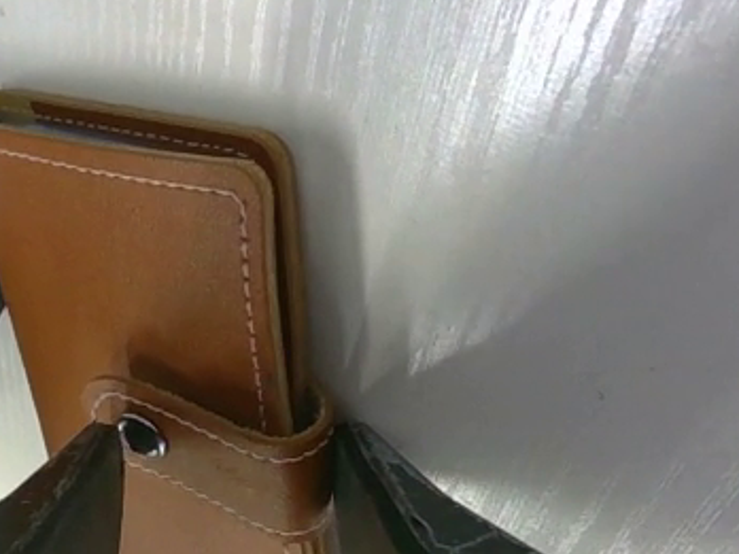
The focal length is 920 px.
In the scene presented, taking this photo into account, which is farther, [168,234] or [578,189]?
[168,234]

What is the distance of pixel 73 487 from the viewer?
0.105 m

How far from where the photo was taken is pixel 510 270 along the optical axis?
4.71 inches

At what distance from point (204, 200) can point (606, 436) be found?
0.062m

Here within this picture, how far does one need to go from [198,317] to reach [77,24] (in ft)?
0.171

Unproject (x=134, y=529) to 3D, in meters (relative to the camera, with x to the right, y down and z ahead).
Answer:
(-0.048, 0.052, 0.181)

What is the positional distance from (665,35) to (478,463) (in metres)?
0.067

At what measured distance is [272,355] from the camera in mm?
137

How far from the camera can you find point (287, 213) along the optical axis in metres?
0.133

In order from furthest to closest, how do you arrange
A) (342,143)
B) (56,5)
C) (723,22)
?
1. (56,5)
2. (342,143)
3. (723,22)

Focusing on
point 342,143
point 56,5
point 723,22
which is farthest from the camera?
point 56,5

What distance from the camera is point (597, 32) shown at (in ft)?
0.331

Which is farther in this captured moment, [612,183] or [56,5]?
[56,5]

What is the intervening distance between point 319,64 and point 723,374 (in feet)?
0.203

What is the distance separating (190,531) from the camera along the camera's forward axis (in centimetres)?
16.8

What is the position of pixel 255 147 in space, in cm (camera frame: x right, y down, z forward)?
(-1.7, -1.8, 13.1)

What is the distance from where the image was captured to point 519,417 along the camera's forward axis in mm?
129

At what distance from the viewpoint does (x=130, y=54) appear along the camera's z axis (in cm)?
14.3

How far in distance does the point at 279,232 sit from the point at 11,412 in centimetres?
13.3

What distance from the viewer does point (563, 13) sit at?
0.335 feet

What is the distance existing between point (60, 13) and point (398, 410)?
8.5 cm

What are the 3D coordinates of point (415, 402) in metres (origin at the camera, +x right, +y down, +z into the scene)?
(0.006, 0.019, 0.139)

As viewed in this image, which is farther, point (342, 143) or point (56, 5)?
point (56, 5)
